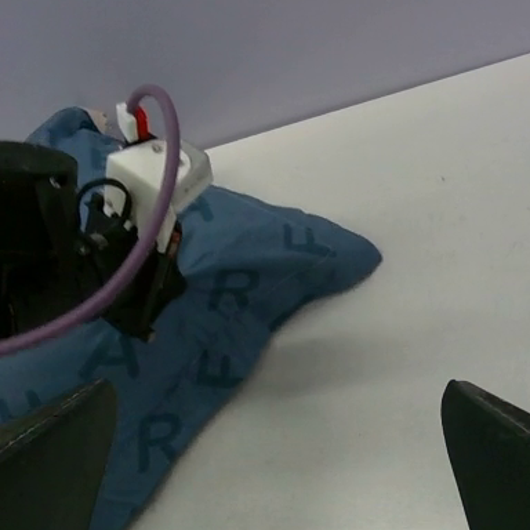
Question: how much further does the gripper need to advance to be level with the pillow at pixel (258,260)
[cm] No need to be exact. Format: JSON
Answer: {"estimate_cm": 32}

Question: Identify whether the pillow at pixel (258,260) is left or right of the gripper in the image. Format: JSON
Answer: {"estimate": "left"}

